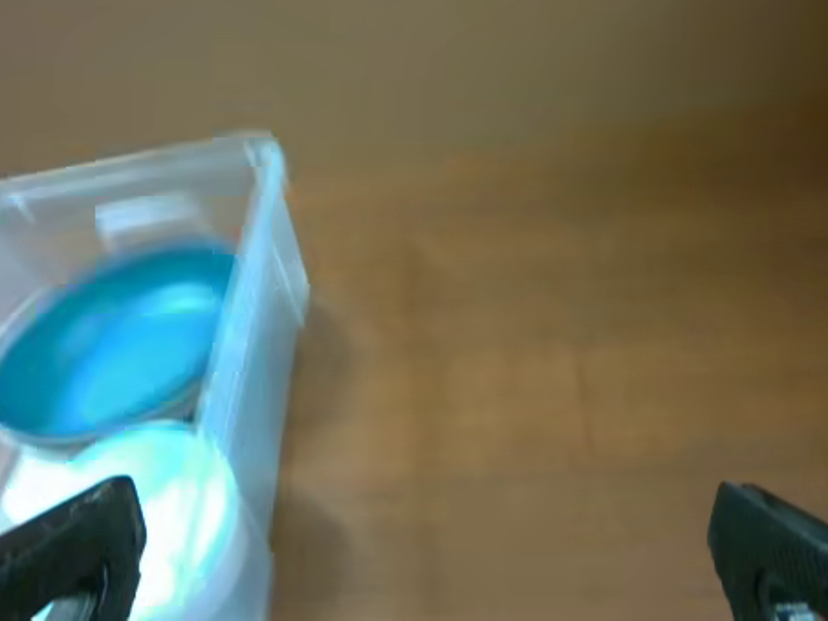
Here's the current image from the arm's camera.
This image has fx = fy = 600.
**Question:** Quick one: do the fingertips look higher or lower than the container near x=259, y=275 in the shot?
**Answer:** lower

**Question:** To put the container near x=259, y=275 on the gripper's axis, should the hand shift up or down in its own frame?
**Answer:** down

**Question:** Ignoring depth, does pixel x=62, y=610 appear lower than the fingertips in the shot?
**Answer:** yes

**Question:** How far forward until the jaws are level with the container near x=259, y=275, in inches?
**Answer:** 10.8 inches

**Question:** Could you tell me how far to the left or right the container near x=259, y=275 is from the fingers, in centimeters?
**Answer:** 11.8 centimeters left

